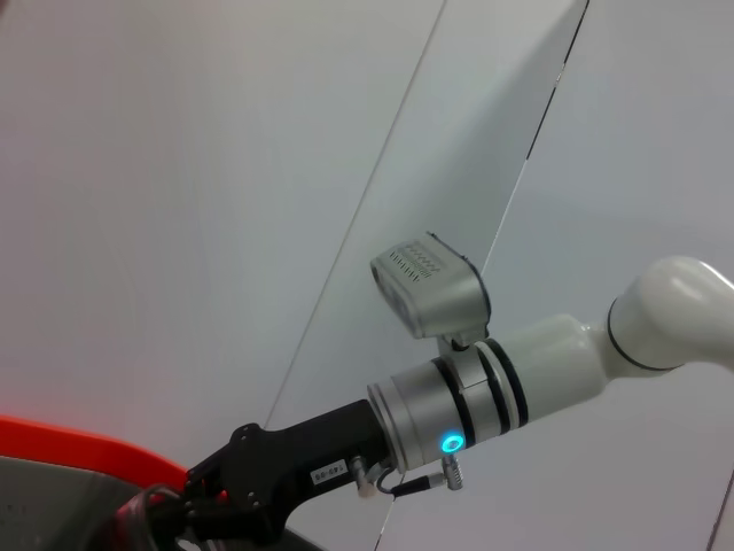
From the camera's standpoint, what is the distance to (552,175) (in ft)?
3.195

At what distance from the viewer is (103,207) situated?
18.58 inches

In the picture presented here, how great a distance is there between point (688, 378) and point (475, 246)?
31.3 centimetres

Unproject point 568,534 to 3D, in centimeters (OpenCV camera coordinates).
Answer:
(26.0, 31.7, 87.7)

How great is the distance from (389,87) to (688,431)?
21.56 inches

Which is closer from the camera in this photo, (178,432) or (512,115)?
(178,432)

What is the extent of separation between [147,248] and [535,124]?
69.4 cm

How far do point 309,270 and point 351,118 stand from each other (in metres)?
0.151

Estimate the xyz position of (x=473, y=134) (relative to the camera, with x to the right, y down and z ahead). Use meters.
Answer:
(0.143, -0.182, 0.879)

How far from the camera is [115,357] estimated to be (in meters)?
0.512

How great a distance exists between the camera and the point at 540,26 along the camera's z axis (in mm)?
955

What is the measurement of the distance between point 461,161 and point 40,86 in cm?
55.6

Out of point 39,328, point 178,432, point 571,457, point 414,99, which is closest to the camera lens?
point 39,328

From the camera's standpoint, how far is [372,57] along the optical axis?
2.194 feet

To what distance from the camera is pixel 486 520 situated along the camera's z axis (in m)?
0.921

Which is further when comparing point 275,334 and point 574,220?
point 574,220

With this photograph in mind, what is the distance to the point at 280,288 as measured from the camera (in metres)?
0.648

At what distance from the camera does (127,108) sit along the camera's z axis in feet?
1.531

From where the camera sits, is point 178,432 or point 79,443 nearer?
point 79,443

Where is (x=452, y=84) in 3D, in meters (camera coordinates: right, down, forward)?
(0.107, -0.224, 0.803)

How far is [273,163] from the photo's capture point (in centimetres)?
59.6

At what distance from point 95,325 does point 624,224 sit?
2.294 ft

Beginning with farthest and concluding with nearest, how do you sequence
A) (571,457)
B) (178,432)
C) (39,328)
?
1. (571,457)
2. (178,432)
3. (39,328)
